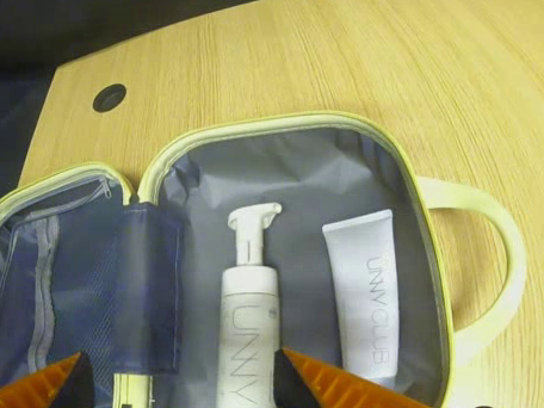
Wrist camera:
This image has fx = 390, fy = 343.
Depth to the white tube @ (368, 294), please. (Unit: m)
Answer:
Estimated at 0.279 meters.
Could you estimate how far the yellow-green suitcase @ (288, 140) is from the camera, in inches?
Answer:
Its depth is about 12.9 inches.
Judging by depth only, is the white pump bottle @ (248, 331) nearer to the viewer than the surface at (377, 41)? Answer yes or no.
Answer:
yes
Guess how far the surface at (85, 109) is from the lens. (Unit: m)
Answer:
The depth is 0.493 meters.
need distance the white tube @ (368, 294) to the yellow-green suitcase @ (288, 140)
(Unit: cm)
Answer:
It comes to 15.7 centimeters.
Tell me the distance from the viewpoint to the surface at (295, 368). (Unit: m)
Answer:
Maybe 0.138 meters.
